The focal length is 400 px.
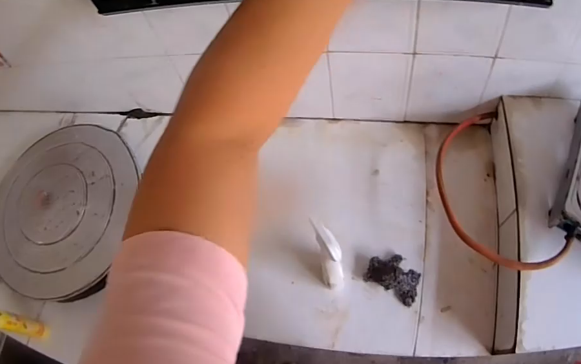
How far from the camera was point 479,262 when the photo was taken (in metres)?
0.876

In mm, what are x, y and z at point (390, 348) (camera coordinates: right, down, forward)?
(240, 377, 834)

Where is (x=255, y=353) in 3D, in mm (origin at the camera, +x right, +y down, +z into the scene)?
(-102, 643, 1391)

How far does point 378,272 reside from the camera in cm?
87.1

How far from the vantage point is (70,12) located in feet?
2.700

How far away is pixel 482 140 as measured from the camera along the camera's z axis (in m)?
0.998

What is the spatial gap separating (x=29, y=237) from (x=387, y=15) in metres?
1.060

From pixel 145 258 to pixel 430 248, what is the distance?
2.736 feet

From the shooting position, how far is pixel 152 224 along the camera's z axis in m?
0.226

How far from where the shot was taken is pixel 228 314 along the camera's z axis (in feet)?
0.659

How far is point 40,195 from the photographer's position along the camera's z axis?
0.935m

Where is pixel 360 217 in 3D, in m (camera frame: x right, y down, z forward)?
(0.174, 0.089, 0.970)

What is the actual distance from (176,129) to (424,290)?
797 millimetres

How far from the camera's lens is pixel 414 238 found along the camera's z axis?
0.933 metres

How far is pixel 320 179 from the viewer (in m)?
1.019
